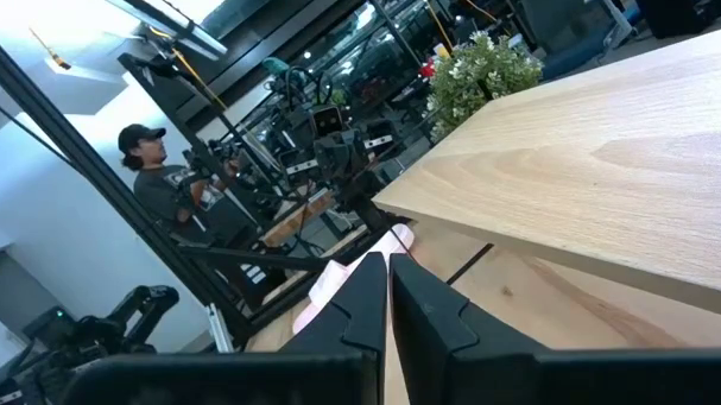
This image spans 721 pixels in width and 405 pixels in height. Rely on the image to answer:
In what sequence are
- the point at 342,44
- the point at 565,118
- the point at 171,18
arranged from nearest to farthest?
the point at 565,118 < the point at 171,18 < the point at 342,44

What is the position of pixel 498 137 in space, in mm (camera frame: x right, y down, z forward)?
(122, -58, 343)

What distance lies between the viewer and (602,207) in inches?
6.66

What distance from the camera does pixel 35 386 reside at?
597mm

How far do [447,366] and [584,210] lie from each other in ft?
0.48

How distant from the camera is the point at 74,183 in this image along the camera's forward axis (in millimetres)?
3510

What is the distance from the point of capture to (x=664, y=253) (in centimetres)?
13.0

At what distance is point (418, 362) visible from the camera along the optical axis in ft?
0.25

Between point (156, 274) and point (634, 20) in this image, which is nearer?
point (634, 20)

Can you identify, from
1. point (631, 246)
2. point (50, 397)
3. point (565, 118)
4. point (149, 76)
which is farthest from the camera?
point (149, 76)

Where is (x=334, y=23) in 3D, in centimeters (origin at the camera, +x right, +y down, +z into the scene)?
(-31.1, -213.2, 457.6)

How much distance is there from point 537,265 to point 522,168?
0.19 metres

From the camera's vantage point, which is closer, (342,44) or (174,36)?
(174,36)

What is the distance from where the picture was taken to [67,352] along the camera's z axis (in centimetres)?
65.3

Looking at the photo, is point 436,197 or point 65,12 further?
point 65,12

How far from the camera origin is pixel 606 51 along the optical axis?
2.51 metres

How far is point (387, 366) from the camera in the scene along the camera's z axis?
42.3cm

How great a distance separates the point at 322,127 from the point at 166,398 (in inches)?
23.29

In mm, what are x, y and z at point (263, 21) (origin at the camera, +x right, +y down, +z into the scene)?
(-1168, -2165, 4606)

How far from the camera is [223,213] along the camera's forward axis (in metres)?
2.04

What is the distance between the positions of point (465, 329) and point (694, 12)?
3.70 m

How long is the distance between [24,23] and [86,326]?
7.653 feet

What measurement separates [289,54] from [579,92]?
4.77m
